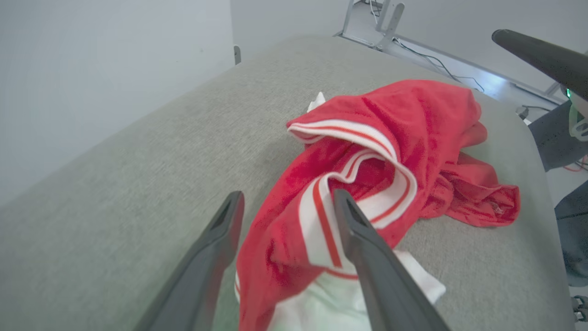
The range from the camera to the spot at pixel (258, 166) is 23.7cm.
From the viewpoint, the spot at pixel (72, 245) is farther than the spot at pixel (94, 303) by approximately 2.6cm.
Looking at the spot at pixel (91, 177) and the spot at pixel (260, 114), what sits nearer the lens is the spot at pixel (91, 177).
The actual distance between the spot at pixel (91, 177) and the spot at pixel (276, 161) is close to 18.5cm.
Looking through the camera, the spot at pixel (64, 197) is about 20.2cm away.
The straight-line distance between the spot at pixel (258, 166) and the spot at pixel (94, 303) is 16.3cm.
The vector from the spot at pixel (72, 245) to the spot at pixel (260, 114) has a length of 22.4cm.
